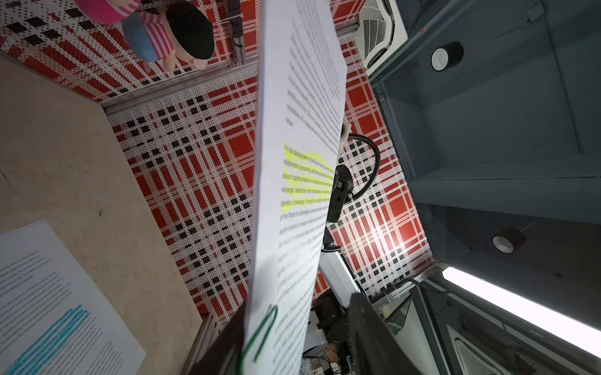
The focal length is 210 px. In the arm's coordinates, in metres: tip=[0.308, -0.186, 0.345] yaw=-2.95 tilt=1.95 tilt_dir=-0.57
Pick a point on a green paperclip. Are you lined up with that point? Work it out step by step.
Green paperclip: pixel (260, 334)
Spot straight below the gripper: (283, 318)
Offset right in the image ≈ 0.000 m
Offset up in the image ≈ -0.018 m
Image right, in the arm's axes = (cos(yaw), sin(yaw)) = (cos(-2.95), sin(-2.95)) = (-0.982, -0.190)
Image up, in the arm's axes = (-sin(yaw), cos(yaw)) = (0.190, -0.982)
Move = offset right × image right + offset up × image up = 0.000 × (-0.982, -0.190) + (-0.018) × (0.190, -0.982) = (-0.003, 0.018) m
New position = tip + move = (0.308, -0.186) + (-0.003, 0.018) = (0.305, -0.168) m
Distance to move = √((-0.003)² + 0.018²) = 0.018 m
Lined up (within 0.02 m)? 0.018 < 0.02, so yes
